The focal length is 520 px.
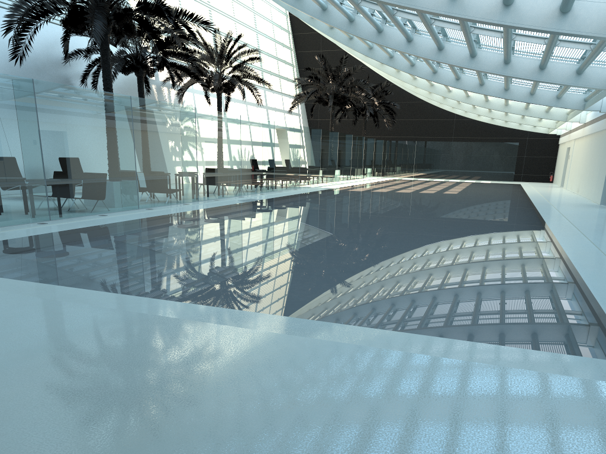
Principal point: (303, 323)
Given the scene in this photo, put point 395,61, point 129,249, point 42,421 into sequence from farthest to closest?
point 395,61
point 129,249
point 42,421

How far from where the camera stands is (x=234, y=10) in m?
31.5

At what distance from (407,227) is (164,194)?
6.77 meters

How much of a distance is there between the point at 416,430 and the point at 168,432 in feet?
4.28

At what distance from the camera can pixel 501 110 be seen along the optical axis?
2556cm

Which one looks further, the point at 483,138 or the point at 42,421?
the point at 483,138

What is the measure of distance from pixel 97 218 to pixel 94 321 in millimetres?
7687

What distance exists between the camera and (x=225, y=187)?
16974 mm

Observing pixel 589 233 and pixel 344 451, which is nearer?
pixel 344 451

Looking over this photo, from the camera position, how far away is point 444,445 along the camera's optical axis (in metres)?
2.62

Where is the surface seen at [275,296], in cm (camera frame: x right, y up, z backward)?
(-29, 28, -548)

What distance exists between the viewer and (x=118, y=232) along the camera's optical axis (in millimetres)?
9606

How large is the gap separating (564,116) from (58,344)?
27.2m

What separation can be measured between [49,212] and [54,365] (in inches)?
323

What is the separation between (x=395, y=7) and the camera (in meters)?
12.5

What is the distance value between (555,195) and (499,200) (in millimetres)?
4700

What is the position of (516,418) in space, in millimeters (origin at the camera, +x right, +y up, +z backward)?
(1204, -542, -2912)

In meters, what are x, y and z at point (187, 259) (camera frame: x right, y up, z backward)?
(-1.64, 0.90, -7.30)

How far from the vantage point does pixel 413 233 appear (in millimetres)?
10355

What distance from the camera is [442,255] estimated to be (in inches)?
320

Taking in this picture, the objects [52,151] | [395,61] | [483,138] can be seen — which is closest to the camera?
[52,151]

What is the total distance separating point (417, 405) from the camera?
9.96 feet

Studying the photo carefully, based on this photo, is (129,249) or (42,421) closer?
(42,421)
